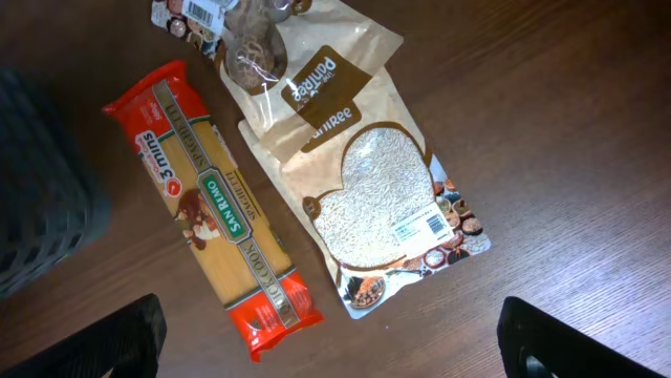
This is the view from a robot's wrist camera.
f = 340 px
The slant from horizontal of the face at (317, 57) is 13 deg.
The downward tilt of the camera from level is 83 deg.
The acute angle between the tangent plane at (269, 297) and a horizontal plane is 19 deg.
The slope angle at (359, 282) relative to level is 10 deg.
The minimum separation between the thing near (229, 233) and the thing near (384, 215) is 2.0 centimetres.
